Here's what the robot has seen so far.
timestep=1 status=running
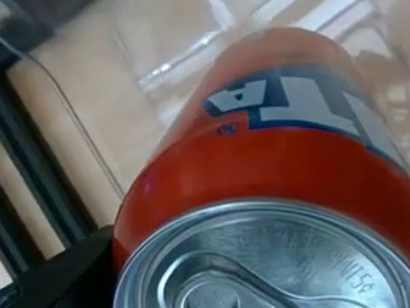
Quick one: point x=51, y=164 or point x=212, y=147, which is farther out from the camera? point x=51, y=164
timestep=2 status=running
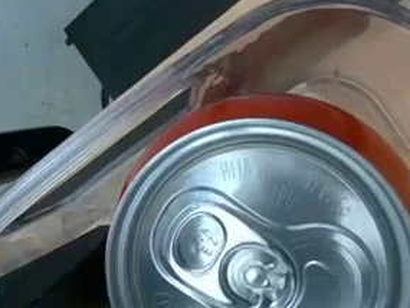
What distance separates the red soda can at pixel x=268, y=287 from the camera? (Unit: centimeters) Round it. approximately 8 centimeters
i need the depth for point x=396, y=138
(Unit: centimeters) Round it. approximately 19 centimeters
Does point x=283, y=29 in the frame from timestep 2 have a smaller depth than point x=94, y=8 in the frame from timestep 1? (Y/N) Y
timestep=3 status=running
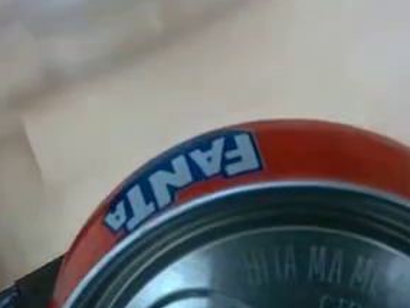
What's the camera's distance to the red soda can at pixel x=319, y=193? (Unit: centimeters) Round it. approximately 6 centimeters
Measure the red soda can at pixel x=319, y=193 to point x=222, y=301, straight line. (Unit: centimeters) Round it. approximately 2 centimeters
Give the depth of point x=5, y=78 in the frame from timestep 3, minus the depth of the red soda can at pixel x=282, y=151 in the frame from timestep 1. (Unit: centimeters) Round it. 22 centimeters
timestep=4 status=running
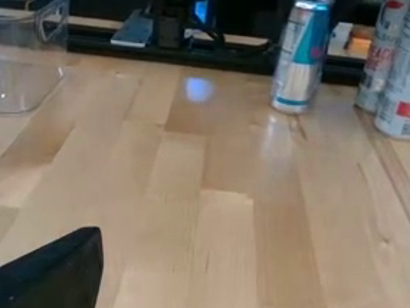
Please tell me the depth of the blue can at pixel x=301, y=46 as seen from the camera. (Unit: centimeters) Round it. approximately 55 centimeters
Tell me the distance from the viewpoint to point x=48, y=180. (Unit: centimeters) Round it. approximately 41 centimeters
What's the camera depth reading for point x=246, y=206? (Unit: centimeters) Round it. approximately 41 centimeters
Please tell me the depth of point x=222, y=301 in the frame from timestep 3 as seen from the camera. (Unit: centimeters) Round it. approximately 6 centimeters
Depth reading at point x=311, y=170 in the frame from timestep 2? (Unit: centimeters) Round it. approximately 8 centimeters
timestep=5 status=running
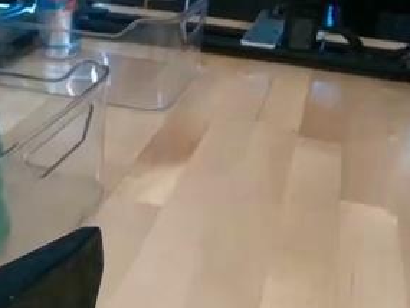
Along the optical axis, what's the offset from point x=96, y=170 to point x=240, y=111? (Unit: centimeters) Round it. approximately 16 centimeters
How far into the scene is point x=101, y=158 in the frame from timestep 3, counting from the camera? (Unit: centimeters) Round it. approximately 28 centimeters
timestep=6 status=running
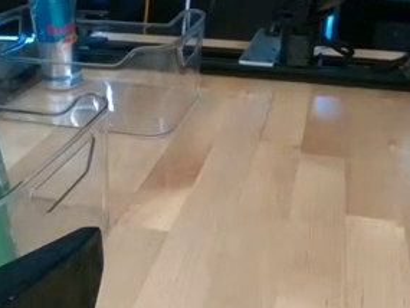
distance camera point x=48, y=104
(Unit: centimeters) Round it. approximately 57 centimeters
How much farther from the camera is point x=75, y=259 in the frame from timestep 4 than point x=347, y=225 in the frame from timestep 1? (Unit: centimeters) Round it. 2 centimeters
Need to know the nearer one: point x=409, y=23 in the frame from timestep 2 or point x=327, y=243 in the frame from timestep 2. point x=327, y=243 in the frame from timestep 2
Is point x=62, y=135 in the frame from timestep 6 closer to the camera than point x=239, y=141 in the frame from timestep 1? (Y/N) N
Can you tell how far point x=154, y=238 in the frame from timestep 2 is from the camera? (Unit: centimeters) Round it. approximately 9 centimeters
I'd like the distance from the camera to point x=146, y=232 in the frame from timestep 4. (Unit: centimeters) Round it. approximately 37 centimeters
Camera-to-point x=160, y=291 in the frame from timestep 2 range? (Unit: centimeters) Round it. approximately 9 centimeters
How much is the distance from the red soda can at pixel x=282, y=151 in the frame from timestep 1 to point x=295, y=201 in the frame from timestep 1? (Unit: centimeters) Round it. approximately 1 centimeter
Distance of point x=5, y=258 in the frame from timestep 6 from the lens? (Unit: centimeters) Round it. approximately 29 centimeters
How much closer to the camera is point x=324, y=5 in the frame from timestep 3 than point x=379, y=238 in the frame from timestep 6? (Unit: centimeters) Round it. 11 centimeters
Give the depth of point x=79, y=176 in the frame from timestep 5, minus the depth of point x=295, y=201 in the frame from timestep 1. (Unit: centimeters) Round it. 28 centimeters
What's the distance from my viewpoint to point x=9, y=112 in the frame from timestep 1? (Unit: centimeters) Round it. approximately 32 centimeters
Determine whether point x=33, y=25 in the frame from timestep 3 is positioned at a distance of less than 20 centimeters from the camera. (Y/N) N
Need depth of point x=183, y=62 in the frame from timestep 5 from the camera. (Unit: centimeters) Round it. approximately 55 centimeters
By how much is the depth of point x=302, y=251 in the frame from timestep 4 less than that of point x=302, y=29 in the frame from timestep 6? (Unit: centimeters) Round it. 29 centimeters
